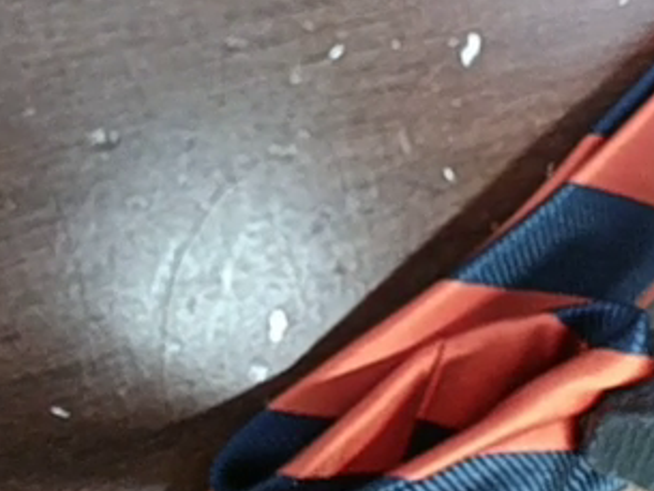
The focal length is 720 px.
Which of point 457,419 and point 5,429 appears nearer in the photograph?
point 5,429

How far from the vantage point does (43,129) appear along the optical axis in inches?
3.08

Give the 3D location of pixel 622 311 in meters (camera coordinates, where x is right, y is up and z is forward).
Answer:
(0.045, -0.011, 0.104)

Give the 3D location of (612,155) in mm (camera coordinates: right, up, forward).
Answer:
(49, 15, 117)

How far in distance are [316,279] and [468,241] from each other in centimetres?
2.8

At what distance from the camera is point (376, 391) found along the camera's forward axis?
0.100 metres

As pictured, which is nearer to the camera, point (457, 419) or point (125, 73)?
point (125, 73)

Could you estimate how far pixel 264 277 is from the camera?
9.7cm

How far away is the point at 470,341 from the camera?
0.342ft

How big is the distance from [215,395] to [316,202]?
30 mm

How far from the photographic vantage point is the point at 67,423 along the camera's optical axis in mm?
88

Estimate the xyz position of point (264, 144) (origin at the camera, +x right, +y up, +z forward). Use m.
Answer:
(-0.008, 0.013, 0.093)

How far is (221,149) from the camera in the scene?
0.295ft

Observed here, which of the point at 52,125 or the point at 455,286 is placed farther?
the point at 455,286

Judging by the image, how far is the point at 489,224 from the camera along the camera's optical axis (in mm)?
116

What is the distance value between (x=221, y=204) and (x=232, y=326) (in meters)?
0.017

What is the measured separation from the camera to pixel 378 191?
103 mm

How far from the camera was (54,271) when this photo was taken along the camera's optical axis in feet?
0.272

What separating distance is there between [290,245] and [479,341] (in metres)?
0.031
